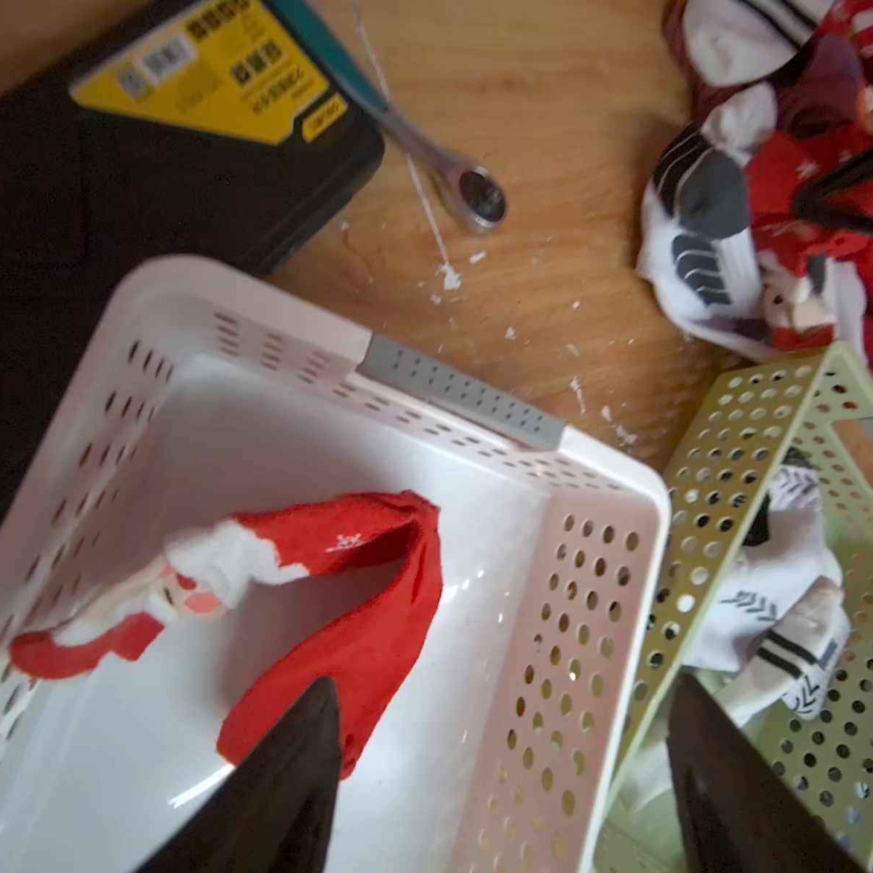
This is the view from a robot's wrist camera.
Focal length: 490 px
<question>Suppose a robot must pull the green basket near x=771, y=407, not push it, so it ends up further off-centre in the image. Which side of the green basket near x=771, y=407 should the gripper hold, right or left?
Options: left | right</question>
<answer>right</answer>
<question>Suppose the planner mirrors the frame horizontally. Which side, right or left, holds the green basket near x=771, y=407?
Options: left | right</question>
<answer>left</answer>
